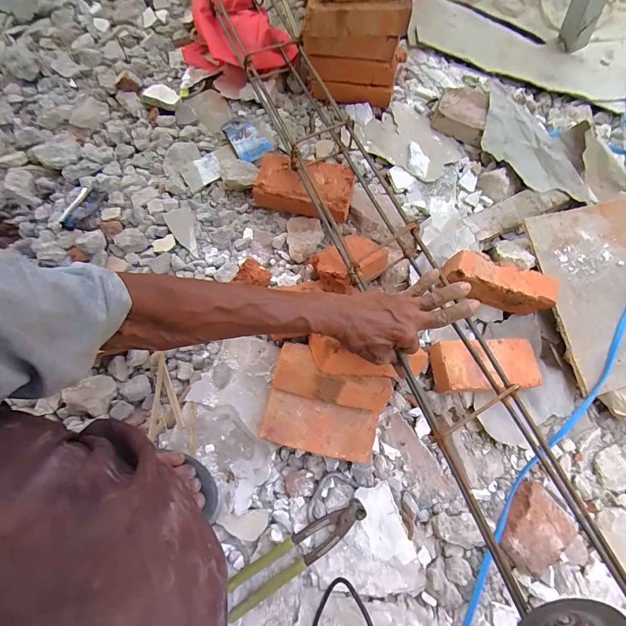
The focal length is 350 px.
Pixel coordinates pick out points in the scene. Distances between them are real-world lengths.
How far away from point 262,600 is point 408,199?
2.176ft

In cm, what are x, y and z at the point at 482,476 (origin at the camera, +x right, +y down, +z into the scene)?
(25.7, 24.8, 52.2)

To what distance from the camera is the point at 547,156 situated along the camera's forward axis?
2.079 ft

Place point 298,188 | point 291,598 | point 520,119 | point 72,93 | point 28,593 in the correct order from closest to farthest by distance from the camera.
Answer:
point 28,593, point 291,598, point 298,188, point 520,119, point 72,93

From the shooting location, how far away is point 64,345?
280mm

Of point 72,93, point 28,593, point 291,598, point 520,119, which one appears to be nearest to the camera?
point 28,593

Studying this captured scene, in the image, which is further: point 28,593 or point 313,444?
point 313,444

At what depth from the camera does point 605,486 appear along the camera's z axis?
528 millimetres

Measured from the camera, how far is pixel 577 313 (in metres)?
0.545

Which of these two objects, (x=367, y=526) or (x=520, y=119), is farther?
(x=520, y=119)

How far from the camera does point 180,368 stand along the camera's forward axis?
0.558m

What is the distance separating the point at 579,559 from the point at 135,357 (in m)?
0.716

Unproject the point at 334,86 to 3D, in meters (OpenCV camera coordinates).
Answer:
(0.041, -0.425, 0.670)

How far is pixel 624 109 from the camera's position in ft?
2.371

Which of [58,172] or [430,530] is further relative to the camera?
[58,172]

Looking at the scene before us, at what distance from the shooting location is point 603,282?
560 millimetres

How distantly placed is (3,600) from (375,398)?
42.1 cm

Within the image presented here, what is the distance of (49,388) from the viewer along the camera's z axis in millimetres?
259

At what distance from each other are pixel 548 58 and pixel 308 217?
2.162 ft

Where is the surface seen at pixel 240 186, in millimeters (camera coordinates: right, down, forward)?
(-130, -226, 640)

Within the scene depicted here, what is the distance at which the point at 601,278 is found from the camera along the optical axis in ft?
1.843

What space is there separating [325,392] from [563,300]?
40.6 cm

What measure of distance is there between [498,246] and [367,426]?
15.41 inches
